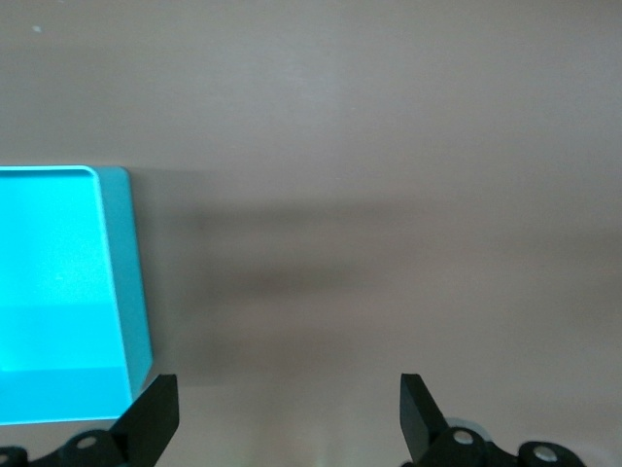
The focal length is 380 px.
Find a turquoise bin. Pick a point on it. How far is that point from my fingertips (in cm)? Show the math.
Where the fingertips would meet: at (290, 380), depth ≈ 16.4 cm
Turquoise bin: at (76, 359), depth ≈ 56.3 cm
Forward = object depth − fingertip depth = 56.3 − 16.4 = 39.9 cm
Right of the fingertips ≈ -34.8 cm
Down from the fingertips ≈ 12.1 cm
Total distance = √(forward² + right² + down²) = √(39.9² + (-34.8)² + 12.1²) = 54.3 cm
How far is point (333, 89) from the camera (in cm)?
47.9
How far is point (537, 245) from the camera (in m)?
0.558
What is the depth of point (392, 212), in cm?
52.9
